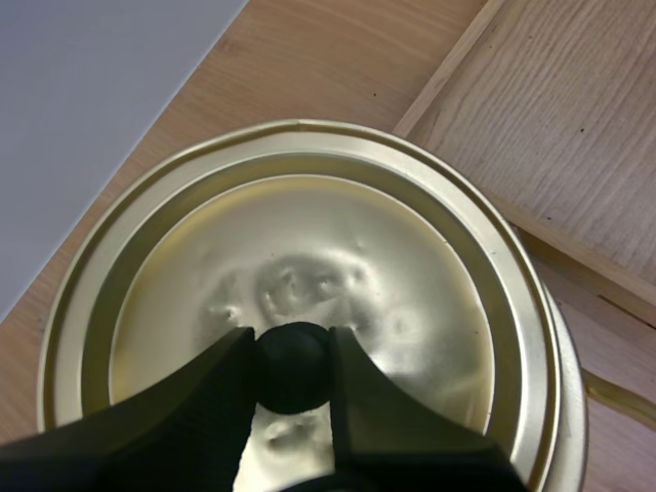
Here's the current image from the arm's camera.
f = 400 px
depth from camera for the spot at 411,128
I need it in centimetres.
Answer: roughly 21 cm
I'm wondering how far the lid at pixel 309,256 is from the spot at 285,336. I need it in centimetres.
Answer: roughly 3 cm
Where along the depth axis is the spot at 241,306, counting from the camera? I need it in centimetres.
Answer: roughly 14 cm
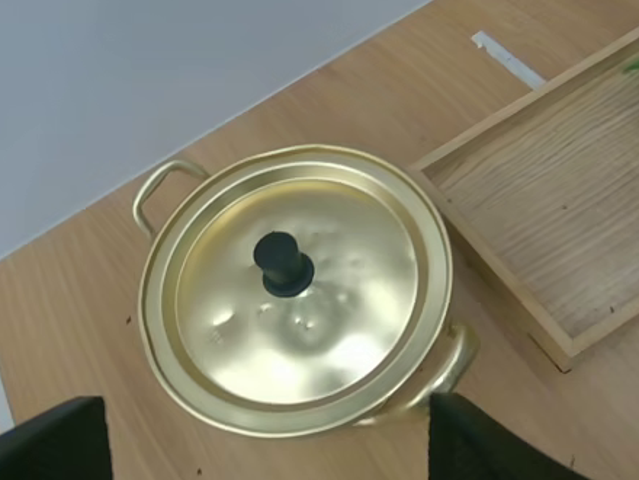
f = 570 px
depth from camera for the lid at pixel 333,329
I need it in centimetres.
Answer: roughly 28 cm
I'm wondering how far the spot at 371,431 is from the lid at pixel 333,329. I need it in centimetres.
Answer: roughly 8 cm
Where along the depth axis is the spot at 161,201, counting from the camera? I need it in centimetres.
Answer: roughly 44 cm
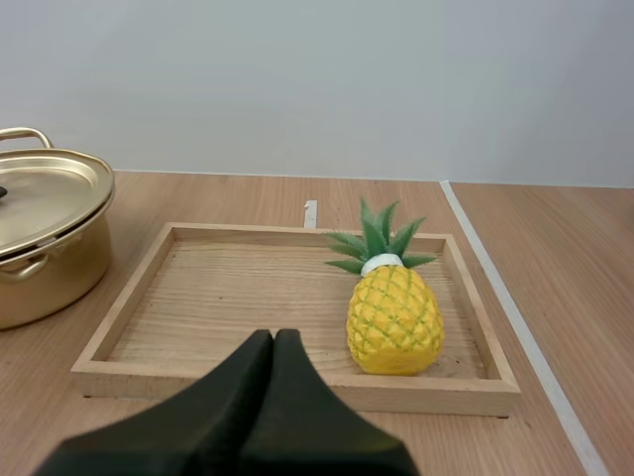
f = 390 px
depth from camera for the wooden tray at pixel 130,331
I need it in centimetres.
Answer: roughly 27 cm
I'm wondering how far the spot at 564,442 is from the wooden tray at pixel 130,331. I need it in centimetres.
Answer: roughly 28 cm
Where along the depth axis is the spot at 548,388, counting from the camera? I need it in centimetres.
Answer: roughly 25 cm
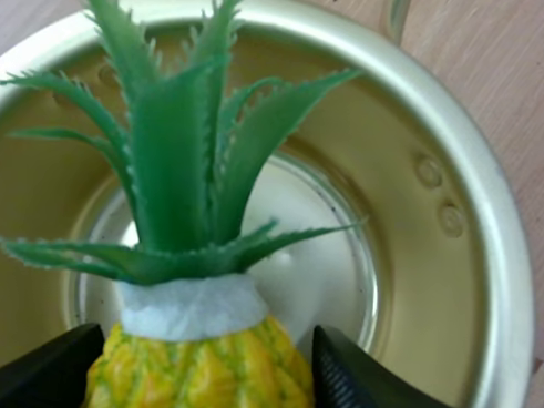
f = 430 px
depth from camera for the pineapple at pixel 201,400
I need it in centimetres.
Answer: roughly 7 cm
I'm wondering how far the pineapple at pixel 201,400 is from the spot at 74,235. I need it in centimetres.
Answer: roughly 11 cm
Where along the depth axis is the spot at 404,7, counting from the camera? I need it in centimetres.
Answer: roughly 20 cm
